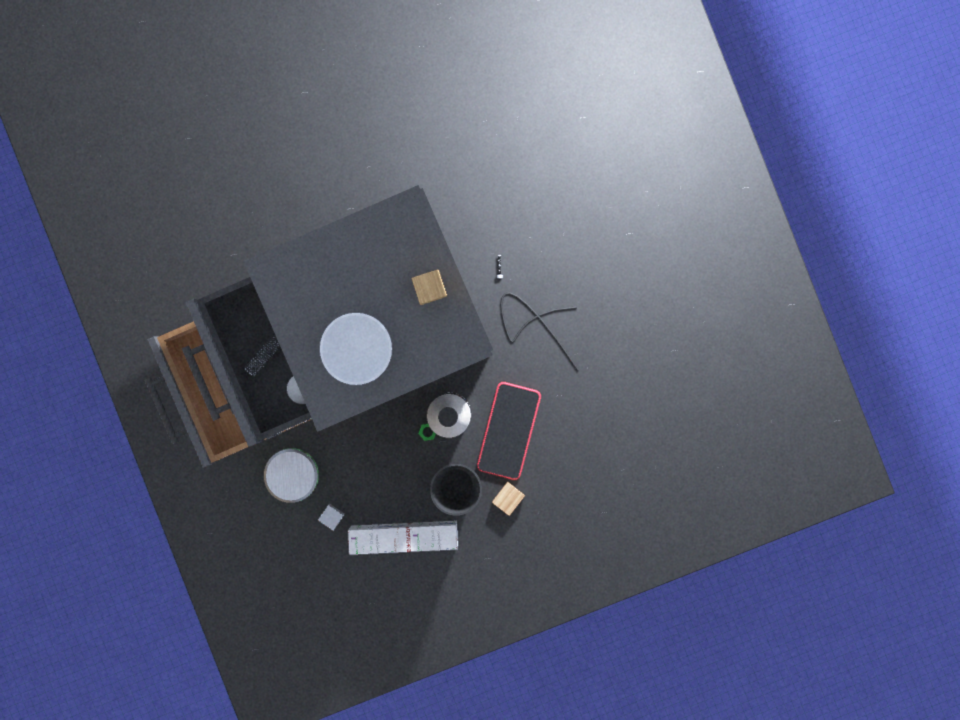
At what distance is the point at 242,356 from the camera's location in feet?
9.241

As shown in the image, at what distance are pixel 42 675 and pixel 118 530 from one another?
332 mm

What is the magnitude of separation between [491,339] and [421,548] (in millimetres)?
355

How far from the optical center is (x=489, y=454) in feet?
10.796

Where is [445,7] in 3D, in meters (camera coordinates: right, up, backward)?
(-0.055, 0.564, -3.297)

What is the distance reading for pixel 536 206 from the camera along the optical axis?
3298 mm

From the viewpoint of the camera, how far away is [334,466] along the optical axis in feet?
10.824

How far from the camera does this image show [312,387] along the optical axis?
8.868 feet

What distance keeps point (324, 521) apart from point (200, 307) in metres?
0.638

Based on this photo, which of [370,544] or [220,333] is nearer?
[220,333]

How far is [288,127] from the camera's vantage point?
3.297 m

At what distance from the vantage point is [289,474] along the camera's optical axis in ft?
10.709

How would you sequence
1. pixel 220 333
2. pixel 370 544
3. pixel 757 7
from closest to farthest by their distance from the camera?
pixel 220 333
pixel 370 544
pixel 757 7

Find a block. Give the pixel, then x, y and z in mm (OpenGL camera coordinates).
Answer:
[331,517], at (-236, -250, -3270)

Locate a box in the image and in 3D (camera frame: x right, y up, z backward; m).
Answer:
(403, 537), at (-0.119, -0.277, -3.214)

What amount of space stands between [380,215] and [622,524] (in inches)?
32.70

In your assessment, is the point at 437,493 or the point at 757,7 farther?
the point at 757,7

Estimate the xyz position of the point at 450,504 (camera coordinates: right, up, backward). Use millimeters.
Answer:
(-47, -228, -3255)

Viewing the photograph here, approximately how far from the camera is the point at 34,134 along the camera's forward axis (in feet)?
10.819
